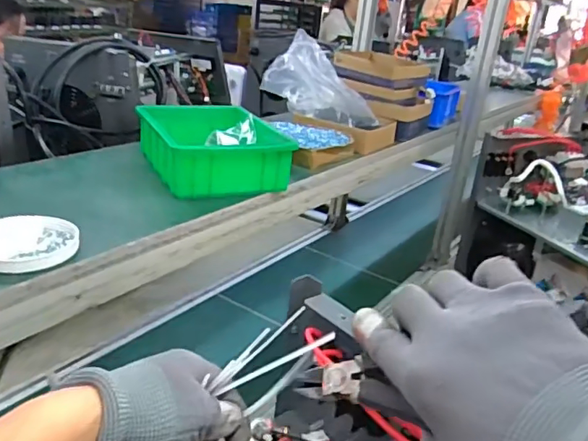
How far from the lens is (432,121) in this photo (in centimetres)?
128.5

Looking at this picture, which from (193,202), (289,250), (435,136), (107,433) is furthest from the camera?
(289,250)

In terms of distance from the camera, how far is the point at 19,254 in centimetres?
51.9

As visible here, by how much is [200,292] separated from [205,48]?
30.10 inches

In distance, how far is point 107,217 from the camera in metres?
0.669

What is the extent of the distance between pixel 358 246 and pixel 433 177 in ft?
2.620

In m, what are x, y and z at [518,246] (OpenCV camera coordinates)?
(0.469, 0.054, 1.129)

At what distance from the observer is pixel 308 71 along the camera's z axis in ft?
3.419

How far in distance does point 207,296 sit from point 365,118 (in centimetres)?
54.7

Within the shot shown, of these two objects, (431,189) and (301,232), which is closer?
(301,232)

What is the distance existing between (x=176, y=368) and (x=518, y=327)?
0.180 meters

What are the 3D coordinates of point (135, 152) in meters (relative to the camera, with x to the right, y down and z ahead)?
(-0.251, -0.108, 0.855)

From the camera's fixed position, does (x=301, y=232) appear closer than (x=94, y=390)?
No

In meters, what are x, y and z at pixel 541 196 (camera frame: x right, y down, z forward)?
(0.521, -0.051, 1.136)

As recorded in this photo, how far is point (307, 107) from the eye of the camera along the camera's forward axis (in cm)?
107.9

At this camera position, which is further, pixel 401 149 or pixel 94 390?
pixel 401 149

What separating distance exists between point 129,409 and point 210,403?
6.2 cm

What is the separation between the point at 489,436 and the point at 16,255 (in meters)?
0.461

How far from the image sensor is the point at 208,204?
72.0 cm

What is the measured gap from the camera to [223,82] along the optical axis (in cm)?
162.1

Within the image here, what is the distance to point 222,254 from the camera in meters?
1.405

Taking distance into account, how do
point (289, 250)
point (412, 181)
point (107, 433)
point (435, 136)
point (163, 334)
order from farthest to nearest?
1. point (412, 181)
2. point (289, 250)
3. point (435, 136)
4. point (163, 334)
5. point (107, 433)

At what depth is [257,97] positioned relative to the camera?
2.171 metres
